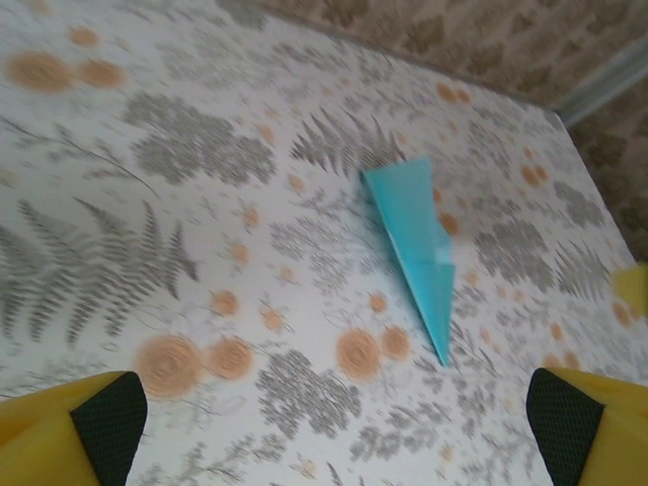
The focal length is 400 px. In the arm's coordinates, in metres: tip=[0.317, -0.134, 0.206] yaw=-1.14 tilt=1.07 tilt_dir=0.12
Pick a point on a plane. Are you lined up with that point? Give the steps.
Plane: at (420, 244)
Spot straight below the gripper: (180, 442)
Gap right in the picture ≈ 0.183 m
Gap up in the picture ≈ 0.171 m
Picture right, in the arm's axes = (cos(yaw), sin(yaw)) = (cos(-1.14), sin(-1.14)) = (0.418, -0.909)
Picture up, in the arm's axes = (-sin(yaw), cos(yaw)) = (0.909, 0.418)
Move = gap right × picture right + gap up × picture up = 0.183 × (0.418, -0.909) + 0.171 × (0.909, 0.418) = (0.232, -0.095) m
Goal = tip + move = (0.317, -0.134) + (0.232, -0.095) = (0.549, -0.229) m
Length of the move = √(0.232² + (-0.095)²) = 0.251 m
Lined up (within 0.02 m)? 0.251 ≥ 0.02, so no
